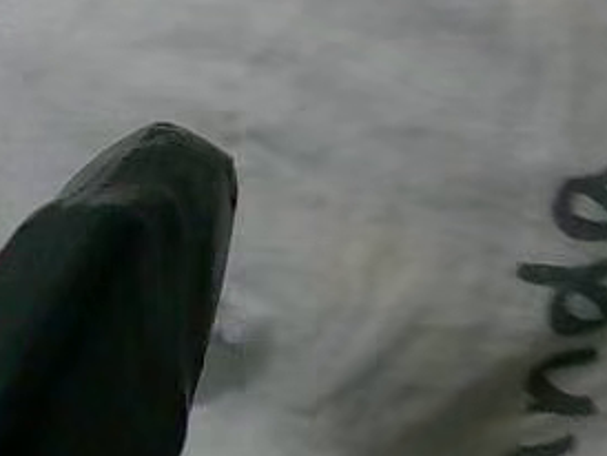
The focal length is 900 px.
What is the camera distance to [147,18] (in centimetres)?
19.3

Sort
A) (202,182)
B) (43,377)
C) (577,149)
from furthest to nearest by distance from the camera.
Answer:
(577,149)
(202,182)
(43,377)

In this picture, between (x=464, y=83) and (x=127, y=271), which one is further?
(x=464, y=83)

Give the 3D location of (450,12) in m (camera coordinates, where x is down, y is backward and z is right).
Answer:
(-0.043, -0.174, 0.029)

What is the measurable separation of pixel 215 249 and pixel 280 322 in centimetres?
8.3

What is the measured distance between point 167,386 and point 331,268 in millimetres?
93

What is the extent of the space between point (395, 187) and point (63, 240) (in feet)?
0.345

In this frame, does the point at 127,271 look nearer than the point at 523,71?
Yes

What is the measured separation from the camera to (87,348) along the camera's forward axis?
0.224ft

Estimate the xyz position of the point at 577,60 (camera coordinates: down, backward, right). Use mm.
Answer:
(-32, -167, 53)

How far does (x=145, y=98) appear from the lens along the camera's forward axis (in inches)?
7.42

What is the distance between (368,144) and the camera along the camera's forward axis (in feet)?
0.572

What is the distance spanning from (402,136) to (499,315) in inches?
1.53

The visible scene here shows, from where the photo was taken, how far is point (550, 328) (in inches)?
6.67

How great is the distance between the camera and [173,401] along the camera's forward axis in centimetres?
8.6

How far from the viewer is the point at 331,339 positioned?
0.177m

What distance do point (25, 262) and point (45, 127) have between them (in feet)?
0.429

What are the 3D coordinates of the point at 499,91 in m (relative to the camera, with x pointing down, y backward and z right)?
(-0.026, -0.170, 0.038)

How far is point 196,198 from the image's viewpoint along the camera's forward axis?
0.294ft

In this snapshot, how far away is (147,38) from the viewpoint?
191 mm

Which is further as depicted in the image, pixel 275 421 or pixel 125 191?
pixel 275 421

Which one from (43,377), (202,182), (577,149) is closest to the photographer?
(43,377)
